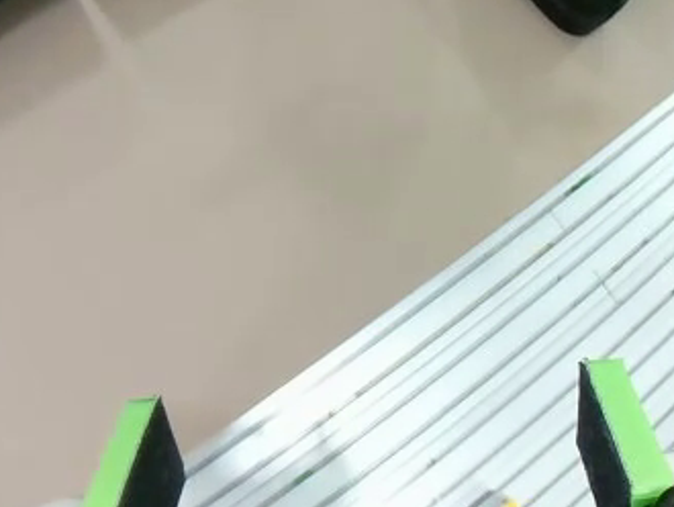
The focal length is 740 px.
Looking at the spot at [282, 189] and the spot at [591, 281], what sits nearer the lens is the spot at [282, 189].
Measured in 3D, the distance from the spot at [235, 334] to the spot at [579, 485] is 14.9 in.
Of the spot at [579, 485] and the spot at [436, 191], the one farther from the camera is the spot at [579, 485].
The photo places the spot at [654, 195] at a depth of 28.9 in.
